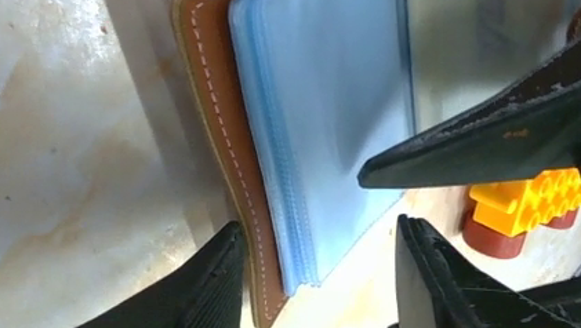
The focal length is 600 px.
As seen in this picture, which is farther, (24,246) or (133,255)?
(133,255)

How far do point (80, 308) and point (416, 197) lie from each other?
135mm

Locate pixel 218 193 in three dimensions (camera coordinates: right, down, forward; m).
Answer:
(-0.019, 0.008, 0.159)

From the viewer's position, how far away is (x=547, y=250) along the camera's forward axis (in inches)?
14.89

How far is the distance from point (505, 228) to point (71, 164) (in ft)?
0.599

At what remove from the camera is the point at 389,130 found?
18.3cm

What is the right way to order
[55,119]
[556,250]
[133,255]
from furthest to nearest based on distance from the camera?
[556,250]
[133,255]
[55,119]

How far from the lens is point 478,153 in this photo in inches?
6.42

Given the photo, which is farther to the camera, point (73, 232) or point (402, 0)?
point (402, 0)

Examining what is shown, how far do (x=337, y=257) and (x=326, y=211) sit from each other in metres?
0.021

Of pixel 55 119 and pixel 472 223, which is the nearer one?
pixel 55 119

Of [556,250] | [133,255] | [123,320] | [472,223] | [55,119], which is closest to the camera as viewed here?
[123,320]

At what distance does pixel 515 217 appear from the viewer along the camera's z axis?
240 millimetres

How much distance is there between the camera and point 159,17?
129 mm

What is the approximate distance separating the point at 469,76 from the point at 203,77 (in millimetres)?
102

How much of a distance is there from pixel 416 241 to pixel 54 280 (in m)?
0.080

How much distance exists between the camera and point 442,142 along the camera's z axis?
0.517ft

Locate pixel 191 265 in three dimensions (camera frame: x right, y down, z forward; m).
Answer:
(-0.018, 0.019, 0.112)

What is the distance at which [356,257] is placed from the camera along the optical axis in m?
0.219

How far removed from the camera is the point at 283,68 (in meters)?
0.137

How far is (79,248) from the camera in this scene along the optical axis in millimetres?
136

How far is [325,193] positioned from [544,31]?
0.097m

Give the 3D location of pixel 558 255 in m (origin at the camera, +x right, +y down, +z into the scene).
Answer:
(0.184, 0.063, 0.398)
